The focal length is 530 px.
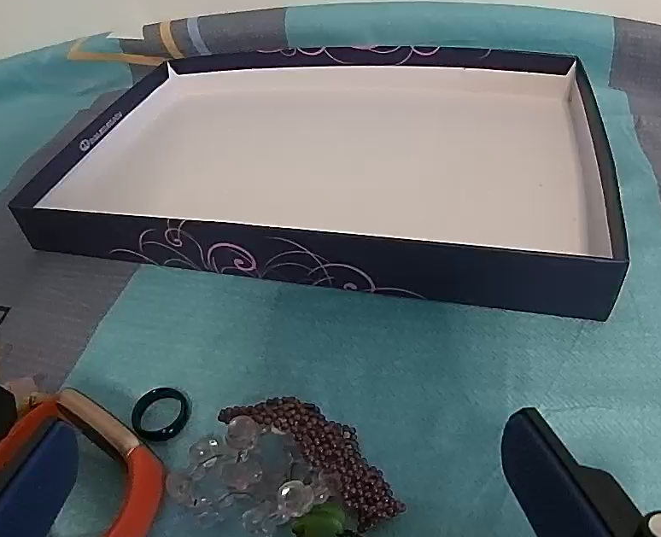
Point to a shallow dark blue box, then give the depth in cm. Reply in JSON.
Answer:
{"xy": [335, 265], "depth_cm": 20.3}

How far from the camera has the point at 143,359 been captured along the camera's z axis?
0.199 m

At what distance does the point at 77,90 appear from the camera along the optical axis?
0.472 metres

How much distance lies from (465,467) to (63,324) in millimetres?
183

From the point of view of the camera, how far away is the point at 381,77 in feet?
1.077

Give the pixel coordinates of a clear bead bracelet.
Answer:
[236,482]

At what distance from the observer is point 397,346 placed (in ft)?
0.621

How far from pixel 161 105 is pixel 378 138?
17.5 centimetres

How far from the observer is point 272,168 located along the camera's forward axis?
11.13 inches

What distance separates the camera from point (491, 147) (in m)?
0.273

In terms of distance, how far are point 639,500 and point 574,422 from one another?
3.6 cm

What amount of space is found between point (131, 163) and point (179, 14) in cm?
19.6

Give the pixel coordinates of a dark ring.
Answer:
(161,414)

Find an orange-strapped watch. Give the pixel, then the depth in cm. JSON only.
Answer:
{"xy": [138, 495], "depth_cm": 13.8}

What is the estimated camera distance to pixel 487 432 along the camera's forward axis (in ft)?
0.520

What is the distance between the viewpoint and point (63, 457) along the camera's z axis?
0.309 ft

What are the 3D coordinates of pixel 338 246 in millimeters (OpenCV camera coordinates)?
(3, -8, 194)

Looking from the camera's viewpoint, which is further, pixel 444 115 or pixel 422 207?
pixel 444 115

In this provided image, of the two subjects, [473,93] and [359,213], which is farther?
[473,93]

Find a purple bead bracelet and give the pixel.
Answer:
(343, 448)

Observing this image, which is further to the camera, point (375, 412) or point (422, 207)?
point (422, 207)

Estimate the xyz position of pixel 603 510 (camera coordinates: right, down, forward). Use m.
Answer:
(0.045, 0.039, 0.071)
